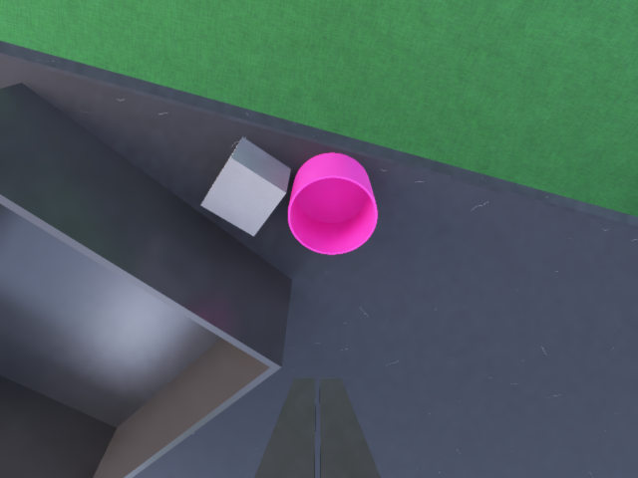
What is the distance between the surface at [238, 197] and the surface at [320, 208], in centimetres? 6.9 cm
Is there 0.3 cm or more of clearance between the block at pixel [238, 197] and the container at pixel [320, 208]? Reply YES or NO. YES
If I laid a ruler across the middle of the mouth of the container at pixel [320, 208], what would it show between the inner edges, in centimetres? 5.5 cm
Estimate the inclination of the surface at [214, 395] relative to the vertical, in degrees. 0°
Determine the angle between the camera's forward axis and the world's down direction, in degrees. 32°
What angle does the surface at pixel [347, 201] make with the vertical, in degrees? 90°
